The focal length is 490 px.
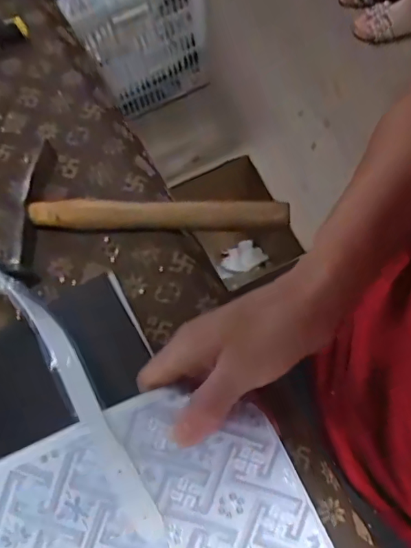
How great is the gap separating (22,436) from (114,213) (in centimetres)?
20.4

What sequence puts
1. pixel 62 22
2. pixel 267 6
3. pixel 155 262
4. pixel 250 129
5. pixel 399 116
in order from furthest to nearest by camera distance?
pixel 267 6 > pixel 250 129 > pixel 62 22 > pixel 155 262 > pixel 399 116

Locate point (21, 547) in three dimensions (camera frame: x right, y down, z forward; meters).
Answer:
(-0.119, 0.176, 0.293)

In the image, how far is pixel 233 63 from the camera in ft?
5.179

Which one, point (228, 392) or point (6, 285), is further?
point (6, 285)

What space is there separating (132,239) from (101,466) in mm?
208

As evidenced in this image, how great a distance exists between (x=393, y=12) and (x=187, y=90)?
0.602 m

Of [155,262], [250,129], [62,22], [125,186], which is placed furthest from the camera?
[250,129]

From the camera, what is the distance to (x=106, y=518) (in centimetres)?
29.0

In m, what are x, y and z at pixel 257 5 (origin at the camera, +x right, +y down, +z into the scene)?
(0.163, -0.742, 1.602)

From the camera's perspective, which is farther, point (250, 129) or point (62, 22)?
point (250, 129)

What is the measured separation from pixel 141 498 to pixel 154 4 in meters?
1.221

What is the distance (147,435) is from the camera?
29.5cm

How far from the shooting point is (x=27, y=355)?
1.321 feet

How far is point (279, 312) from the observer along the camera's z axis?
29.1cm

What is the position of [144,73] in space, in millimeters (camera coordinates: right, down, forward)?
(-144, -481, 1392)

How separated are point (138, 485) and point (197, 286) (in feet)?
0.580

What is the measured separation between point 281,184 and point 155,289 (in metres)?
1.075

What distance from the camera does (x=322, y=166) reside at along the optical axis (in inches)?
57.21

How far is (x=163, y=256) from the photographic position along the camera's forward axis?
43.0 cm

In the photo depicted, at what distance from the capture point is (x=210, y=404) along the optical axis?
282 millimetres

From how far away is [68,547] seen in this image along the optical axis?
0.291 metres

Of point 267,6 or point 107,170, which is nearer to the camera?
point 107,170
